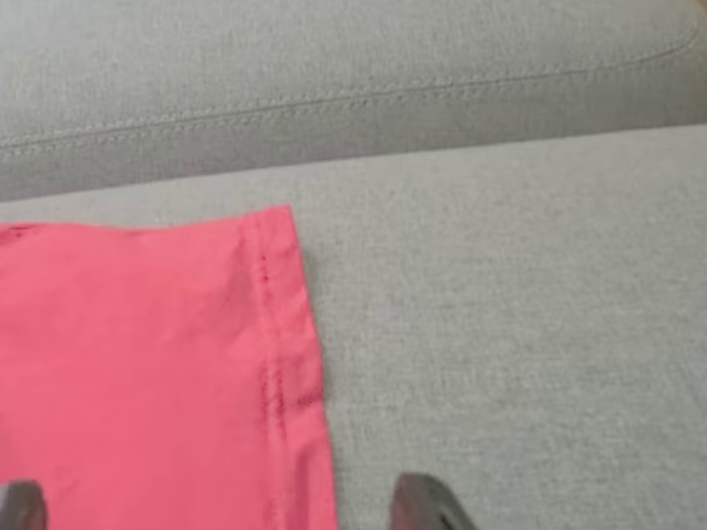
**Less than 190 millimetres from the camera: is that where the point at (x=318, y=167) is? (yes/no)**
No

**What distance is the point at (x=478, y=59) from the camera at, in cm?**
53.1 centimetres

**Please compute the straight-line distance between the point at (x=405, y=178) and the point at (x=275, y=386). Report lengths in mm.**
155 millimetres

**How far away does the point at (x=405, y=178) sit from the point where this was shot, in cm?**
37.7 centimetres

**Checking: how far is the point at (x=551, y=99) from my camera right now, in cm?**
52.9 centimetres

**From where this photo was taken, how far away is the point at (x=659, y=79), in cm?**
54.3 centimetres

